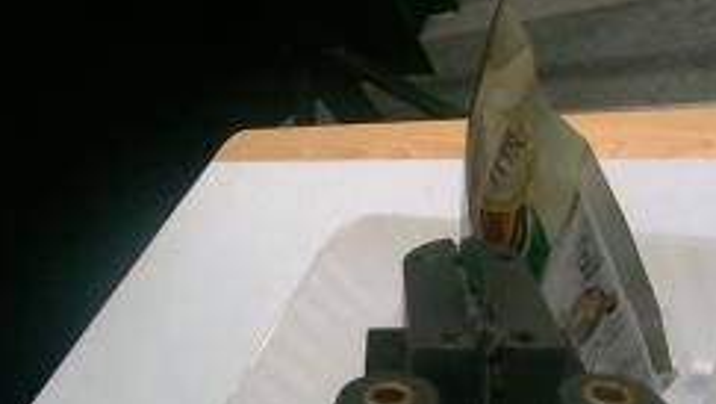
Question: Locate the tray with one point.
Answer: <325, 308>

